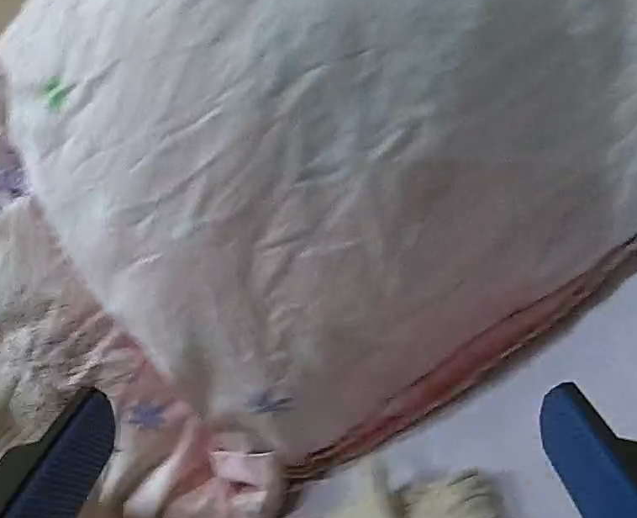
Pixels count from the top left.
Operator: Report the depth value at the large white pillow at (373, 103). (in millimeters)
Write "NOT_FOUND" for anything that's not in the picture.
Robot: 188 mm
